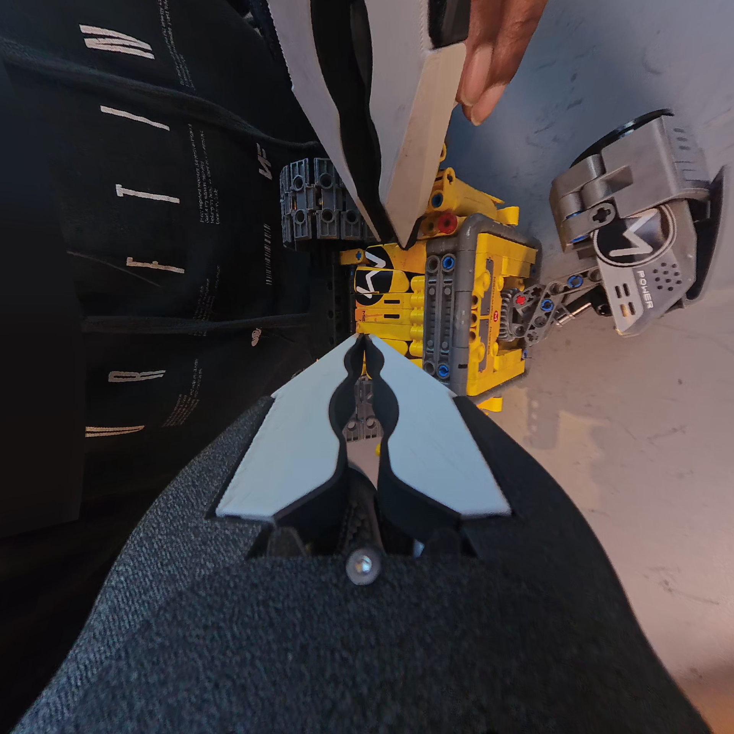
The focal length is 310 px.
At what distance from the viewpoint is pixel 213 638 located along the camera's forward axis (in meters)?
0.04

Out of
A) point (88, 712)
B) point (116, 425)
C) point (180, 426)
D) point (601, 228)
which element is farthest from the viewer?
point (180, 426)

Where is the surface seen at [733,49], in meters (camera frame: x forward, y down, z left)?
(0.129, -0.134, -0.154)

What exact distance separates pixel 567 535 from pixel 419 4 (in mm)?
124

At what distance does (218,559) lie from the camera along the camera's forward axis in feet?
0.18

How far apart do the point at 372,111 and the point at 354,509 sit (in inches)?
13.45

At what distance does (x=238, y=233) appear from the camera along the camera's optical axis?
239 millimetres

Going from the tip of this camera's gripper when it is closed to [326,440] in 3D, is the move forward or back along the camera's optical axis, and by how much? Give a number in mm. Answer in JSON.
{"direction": "back", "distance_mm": 72}

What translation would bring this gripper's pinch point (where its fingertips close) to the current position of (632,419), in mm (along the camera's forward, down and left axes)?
(20, 44, -149)

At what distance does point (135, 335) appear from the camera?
0.665 feet

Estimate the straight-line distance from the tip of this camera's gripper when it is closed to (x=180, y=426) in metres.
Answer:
0.19

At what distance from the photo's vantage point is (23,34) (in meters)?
0.15

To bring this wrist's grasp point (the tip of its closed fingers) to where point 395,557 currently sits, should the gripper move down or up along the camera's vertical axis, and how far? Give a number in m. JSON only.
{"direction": "down", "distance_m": 0.048}

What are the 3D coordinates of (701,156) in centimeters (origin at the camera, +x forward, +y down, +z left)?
(9.2, -6.3, -10.0)

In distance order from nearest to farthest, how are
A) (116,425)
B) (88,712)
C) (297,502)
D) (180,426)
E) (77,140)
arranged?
1. (88,712)
2. (297,502)
3. (77,140)
4. (116,425)
5. (180,426)

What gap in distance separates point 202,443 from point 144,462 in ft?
0.14

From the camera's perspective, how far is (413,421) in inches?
3.42

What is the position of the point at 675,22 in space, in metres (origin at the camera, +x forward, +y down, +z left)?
(0.140, -0.156, -0.140)

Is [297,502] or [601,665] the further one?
[297,502]

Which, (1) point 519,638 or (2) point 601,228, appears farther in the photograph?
(2) point 601,228

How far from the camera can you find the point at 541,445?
21.1 cm

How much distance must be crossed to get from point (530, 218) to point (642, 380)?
11.4cm

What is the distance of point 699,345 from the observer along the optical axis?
0.491 ft

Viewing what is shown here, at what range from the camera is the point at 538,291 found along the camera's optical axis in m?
0.15

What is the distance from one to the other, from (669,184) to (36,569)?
39.6 cm

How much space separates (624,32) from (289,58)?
170 mm

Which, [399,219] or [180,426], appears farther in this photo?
[180,426]
